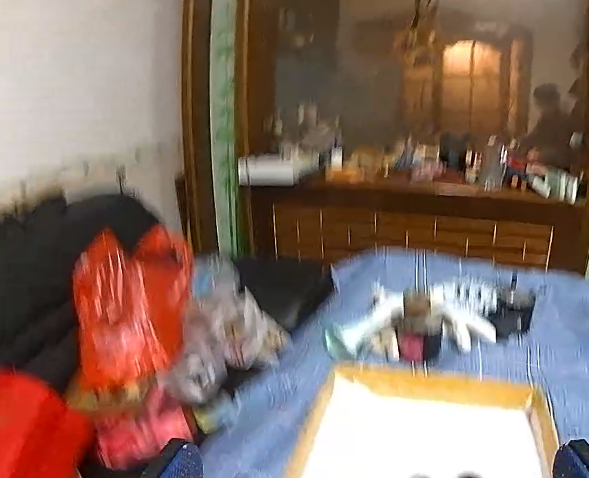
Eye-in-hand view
(1) Of the yellow-rimmed tray located at (414, 383) and the spot at pixel (71, 310), which lies nearer to the camera?
[A] the spot at pixel (71, 310)
[B] the yellow-rimmed tray located at (414, 383)
Solution: B
(2) Of the spot at pixel (404, 98) and the spot at pixel (173, 327), which lies nearer to the camera?
[A] the spot at pixel (173, 327)
[B] the spot at pixel (404, 98)
Solution: A
(3) Of the spot at pixel (521, 200) and the spot at pixel (344, 57), which lies nearer to the camera?
[A] the spot at pixel (521, 200)
[B] the spot at pixel (344, 57)
Solution: A
